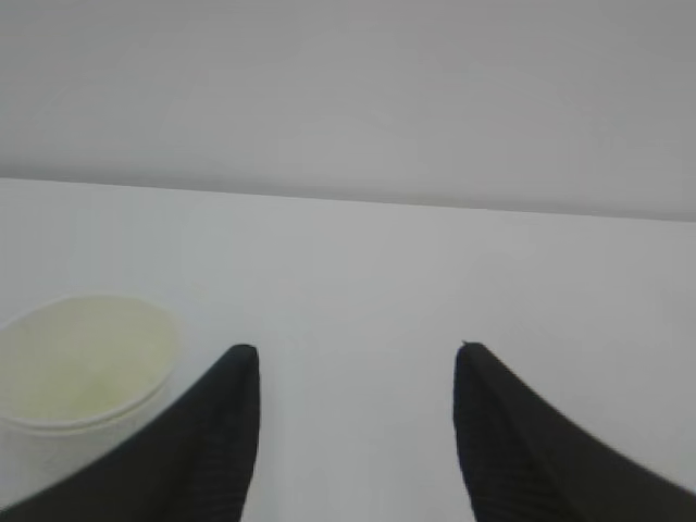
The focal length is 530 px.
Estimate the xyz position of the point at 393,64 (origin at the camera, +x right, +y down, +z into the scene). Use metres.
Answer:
(0.040, -0.157, 0.472)

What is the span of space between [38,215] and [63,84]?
0.369ft

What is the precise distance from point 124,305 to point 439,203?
39.0 cm

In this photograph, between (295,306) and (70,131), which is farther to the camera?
(70,131)

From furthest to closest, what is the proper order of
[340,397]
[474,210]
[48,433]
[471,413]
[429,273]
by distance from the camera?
[474,210]
[429,273]
[340,397]
[48,433]
[471,413]

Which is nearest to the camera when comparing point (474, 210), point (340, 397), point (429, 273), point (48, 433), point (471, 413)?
point (471, 413)

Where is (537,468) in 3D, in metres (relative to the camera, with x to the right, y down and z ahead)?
(0.028, 0.033, 0.079)

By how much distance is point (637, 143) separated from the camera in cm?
55.8

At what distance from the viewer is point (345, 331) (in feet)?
1.23

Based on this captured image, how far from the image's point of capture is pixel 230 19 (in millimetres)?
430

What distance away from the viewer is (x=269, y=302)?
388 millimetres

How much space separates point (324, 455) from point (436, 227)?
276 millimetres

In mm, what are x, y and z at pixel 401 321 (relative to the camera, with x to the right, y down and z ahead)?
(40, 58, 395)

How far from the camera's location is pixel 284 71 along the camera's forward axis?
0.46 meters

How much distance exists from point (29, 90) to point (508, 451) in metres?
0.49

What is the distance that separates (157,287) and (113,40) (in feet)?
0.68

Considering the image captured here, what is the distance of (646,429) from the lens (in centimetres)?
34.6

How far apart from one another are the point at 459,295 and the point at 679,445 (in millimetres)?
173

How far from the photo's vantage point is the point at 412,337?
382 mm

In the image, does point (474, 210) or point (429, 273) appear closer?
point (429, 273)

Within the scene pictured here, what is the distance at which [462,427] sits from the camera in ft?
0.37

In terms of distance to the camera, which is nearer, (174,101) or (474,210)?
(174,101)

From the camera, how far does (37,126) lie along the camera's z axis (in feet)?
1.54
